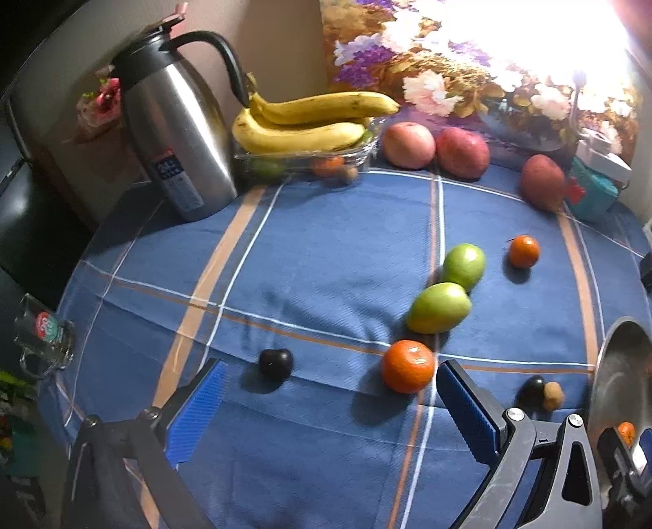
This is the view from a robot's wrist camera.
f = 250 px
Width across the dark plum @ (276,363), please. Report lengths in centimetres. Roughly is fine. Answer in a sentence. To fit around the dark plum @ (276,363), the fingers should spread 3 cm.
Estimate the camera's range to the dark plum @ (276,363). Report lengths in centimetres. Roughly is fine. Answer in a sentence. Measured from the camera, the dark plum @ (276,363) is 18 cm away.
